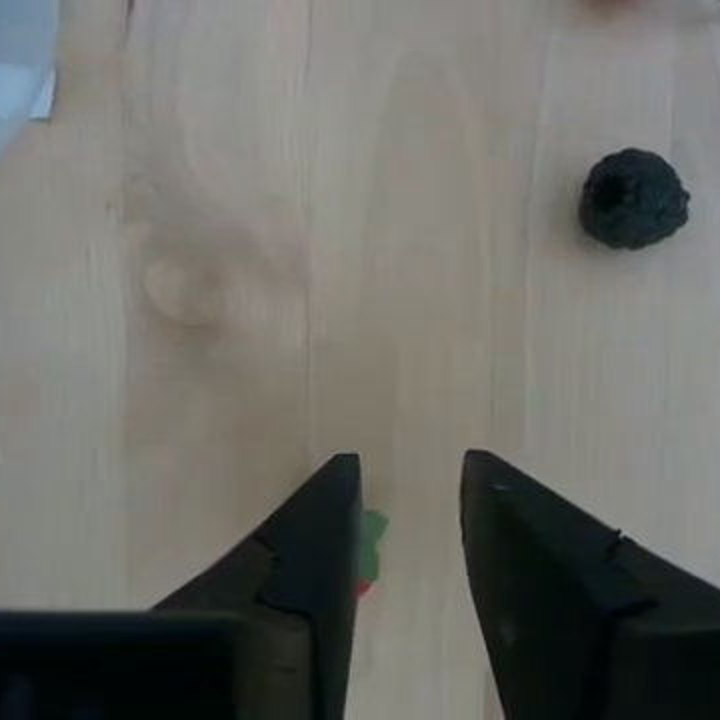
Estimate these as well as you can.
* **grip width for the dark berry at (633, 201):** 2.5 centimetres
